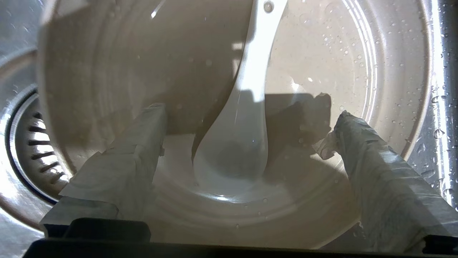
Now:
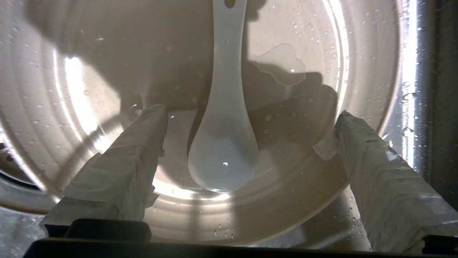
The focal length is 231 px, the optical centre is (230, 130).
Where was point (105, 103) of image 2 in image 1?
hidden
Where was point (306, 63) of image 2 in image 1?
[335, 73]
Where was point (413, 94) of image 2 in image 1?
[442, 96]
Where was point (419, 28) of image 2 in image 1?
[442, 35]
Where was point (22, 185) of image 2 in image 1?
hidden
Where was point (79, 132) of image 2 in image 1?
hidden
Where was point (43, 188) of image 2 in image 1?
hidden
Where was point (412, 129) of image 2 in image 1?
[444, 131]
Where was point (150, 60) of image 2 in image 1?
[191, 76]
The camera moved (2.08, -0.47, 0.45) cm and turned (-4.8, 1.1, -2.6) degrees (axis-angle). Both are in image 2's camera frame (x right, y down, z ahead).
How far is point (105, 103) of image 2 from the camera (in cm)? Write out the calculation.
In image 1: hidden, so can't triangulate
Depth by eye ≈ 13.6 cm
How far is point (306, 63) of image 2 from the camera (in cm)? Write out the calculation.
In image 1: (335, 73)
Lens distortion: small
Without the rotation = (335, 73) rotated by (4.8, -1.1, 2.6) degrees = (335, 57)
Parallax in x = 335 - 306 = 29 px
Pixels from centre = 335 - 230 = 105 px
Depth = (focal length * move right - pixels from centre * move ahead) / parallax = (231 * 2.08 - 105 * 0.45) / 29 = (480.48 - 47.25) / 29 = 433.23 / 29 = 14.9 cm
